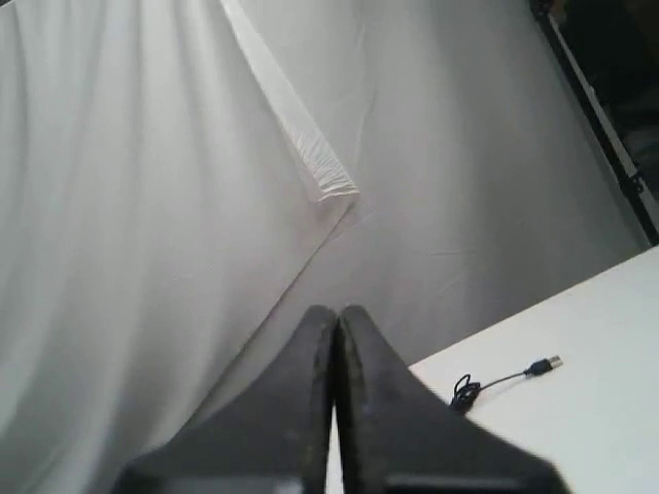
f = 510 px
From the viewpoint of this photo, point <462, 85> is 1.038m away.
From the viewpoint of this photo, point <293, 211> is 1.084m away.
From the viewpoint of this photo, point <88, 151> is 1.095m away.
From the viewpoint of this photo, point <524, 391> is 0.508m away.
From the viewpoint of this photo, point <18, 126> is 1.101m away.
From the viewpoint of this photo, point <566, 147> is 1.024m away.
